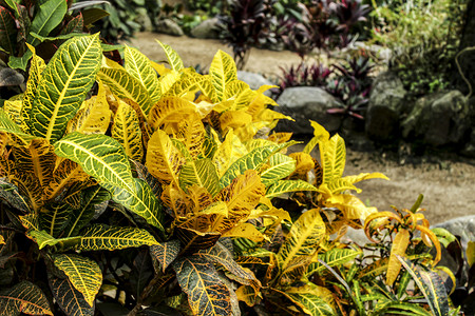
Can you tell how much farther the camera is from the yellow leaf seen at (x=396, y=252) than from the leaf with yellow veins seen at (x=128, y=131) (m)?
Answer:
Something like 0.33 m.
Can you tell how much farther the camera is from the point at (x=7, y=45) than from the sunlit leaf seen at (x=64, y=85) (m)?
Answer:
Something like 0.29 m.
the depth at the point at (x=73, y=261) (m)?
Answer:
Around 1.25 m.
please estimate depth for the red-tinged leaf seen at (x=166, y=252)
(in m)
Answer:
Roughly 1.25 m.
